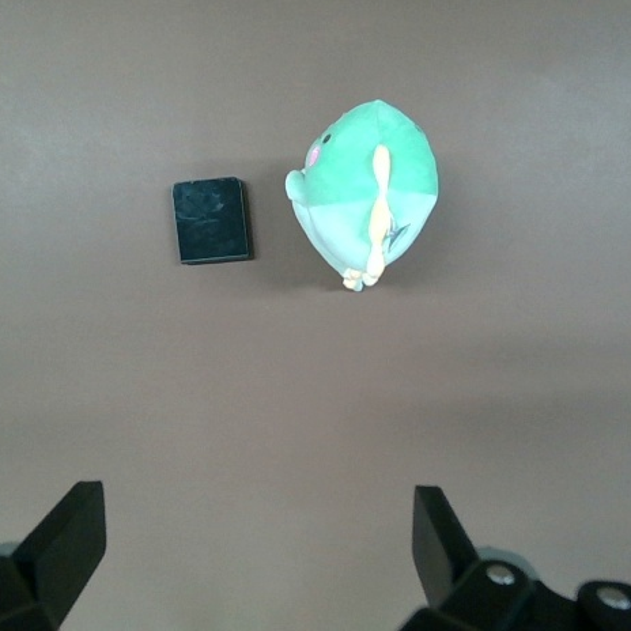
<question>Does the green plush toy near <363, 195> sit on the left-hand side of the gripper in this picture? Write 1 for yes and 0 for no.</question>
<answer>0</answer>
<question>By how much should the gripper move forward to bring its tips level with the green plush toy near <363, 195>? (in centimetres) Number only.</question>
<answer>22.6</answer>
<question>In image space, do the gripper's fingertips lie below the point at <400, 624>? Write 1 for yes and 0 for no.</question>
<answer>0</answer>
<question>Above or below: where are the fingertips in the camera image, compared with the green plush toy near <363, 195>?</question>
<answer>below</answer>
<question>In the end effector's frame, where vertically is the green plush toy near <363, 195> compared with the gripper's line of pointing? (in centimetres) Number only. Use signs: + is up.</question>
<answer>11.4</answer>
